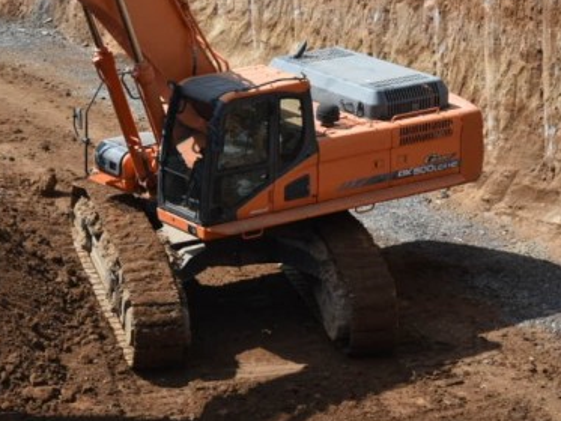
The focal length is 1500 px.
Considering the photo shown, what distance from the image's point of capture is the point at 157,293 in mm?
13194

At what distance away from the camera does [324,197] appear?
14.0 m

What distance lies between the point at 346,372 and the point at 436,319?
165cm

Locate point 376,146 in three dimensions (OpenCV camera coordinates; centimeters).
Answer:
(91, -61, 1422)

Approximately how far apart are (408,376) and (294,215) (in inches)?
69.6

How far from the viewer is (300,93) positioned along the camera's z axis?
532 inches

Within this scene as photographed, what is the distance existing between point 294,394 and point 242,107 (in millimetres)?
2554

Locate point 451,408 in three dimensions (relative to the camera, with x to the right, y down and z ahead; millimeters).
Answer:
(1456, 1679, 12982)

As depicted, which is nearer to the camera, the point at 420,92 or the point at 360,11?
the point at 420,92

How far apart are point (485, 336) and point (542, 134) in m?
3.91

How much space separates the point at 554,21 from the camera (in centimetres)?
1739

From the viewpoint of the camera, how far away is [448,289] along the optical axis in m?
15.8

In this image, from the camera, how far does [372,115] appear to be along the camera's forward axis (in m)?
14.5

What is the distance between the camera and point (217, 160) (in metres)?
13.3

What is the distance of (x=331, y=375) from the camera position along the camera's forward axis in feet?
44.7

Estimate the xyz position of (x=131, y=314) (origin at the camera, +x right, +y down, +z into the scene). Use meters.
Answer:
(-1.31, 0.92, 13.19)

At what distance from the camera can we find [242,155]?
530 inches

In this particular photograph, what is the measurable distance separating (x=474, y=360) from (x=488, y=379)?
0.42 meters

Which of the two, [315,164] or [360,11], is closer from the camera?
[315,164]

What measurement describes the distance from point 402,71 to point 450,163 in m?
1.11

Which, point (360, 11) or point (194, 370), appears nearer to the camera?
point (194, 370)
